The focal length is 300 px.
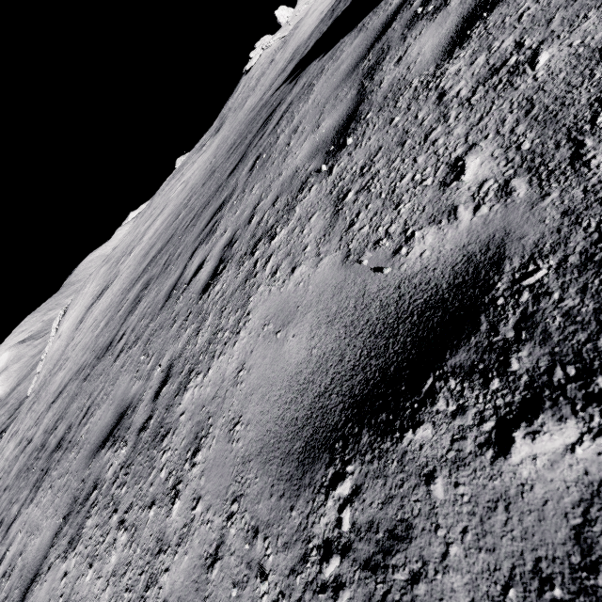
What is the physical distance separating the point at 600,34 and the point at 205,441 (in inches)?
107

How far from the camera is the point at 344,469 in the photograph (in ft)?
3.51

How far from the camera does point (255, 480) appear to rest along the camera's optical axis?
1.39m

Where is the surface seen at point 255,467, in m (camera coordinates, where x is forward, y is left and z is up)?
(1.44, 0.22, -0.79)

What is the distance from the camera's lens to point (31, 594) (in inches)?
120

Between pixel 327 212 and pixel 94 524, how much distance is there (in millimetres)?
3351

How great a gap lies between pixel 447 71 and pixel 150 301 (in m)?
6.68

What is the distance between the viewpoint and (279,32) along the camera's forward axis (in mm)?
43500

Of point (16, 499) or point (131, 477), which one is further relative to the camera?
point (16, 499)

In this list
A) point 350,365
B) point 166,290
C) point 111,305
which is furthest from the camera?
point 111,305

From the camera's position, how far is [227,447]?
170 centimetres

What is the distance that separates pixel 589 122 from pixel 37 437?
1463 centimetres

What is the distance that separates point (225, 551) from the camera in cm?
131

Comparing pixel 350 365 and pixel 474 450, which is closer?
pixel 474 450

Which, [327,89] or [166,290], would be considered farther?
[166,290]

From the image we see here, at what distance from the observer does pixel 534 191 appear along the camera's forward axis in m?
1.04

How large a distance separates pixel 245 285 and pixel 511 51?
2.27 m

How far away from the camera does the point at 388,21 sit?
3469 millimetres

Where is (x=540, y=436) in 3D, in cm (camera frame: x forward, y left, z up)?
(72, -57, -33)

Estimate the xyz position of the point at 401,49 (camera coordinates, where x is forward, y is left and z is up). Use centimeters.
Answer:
(270, -90, 226)

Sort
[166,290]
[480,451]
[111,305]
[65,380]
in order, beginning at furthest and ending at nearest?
1. [111,305]
2. [65,380]
3. [166,290]
4. [480,451]

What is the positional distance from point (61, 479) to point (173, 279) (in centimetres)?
363

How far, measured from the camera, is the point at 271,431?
148cm
